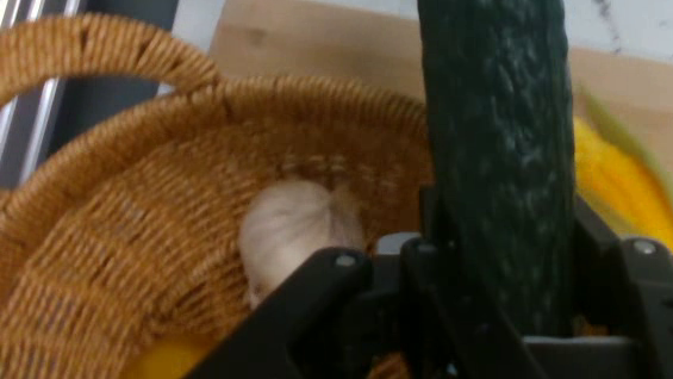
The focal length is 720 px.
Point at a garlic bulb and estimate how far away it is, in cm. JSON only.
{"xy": [294, 219], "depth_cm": 25.9}
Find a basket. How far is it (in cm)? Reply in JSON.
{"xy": [120, 231], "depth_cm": 28.5}
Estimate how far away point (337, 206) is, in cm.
27.0
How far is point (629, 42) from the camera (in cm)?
29.9
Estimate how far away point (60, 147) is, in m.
0.358
